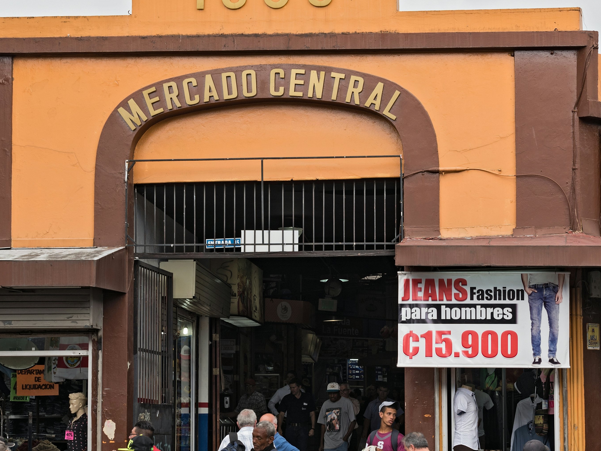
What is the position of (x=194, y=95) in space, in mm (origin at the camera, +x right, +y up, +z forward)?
(-1334, 1627, 15517)

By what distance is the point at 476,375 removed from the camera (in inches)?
589

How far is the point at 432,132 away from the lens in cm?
1522

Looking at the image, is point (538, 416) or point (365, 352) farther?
point (365, 352)

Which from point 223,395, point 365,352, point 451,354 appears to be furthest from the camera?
point 365,352

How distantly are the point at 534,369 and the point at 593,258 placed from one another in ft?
5.73

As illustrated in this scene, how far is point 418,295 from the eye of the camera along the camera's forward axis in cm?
1462

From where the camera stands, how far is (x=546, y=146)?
1505 cm

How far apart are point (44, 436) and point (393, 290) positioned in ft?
35.0

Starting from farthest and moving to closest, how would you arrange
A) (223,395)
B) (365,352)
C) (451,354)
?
(365,352) > (223,395) > (451,354)

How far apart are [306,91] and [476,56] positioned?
2127mm

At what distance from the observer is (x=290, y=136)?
1555cm

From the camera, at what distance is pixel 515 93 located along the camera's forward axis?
15.2 metres

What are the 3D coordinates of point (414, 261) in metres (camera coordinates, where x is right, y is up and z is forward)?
(1.32, -0.42, 14.24)

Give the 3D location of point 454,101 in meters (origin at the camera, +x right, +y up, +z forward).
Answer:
(1.88, 1.51, 15.26)

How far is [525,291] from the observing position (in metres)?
14.6

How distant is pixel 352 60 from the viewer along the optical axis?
15467mm

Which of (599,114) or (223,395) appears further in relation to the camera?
(223,395)

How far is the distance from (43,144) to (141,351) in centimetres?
291

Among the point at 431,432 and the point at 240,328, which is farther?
the point at 240,328

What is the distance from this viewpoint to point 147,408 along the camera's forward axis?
1584 centimetres

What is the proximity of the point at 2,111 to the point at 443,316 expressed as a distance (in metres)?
6.14

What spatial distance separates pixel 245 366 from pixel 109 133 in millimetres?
7814
